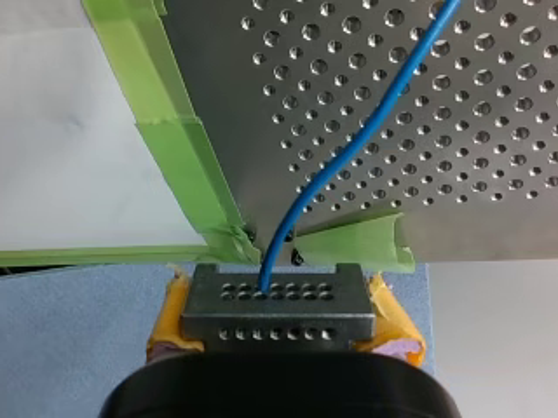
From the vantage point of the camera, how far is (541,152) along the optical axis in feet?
1.00

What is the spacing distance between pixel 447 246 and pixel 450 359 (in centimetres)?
44.6

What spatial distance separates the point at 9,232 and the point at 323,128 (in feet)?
1.02

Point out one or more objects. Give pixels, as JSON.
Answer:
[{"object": "thin blue cable", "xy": [349, 148]}]

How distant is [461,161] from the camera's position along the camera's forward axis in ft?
1.04

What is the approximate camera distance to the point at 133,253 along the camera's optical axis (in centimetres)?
45.4

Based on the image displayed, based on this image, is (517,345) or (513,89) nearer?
(513,89)

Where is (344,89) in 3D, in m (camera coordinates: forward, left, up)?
(0.289, -0.036, 0.065)

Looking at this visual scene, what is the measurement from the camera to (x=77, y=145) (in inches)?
14.03

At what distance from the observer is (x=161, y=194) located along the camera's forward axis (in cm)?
38.2

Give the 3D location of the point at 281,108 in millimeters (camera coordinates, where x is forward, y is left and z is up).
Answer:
(305, -1, 58)

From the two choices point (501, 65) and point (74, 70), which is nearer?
point (501, 65)

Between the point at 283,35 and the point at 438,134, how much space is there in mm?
106

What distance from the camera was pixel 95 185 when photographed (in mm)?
388

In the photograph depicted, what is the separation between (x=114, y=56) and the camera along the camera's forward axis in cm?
29.5

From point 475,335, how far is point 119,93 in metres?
0.62

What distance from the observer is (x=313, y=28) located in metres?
0.27

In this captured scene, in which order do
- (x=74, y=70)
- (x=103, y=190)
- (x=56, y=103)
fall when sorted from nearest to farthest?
(x=74, y=70) < (x=56, y=103) < (x=103, y=190)
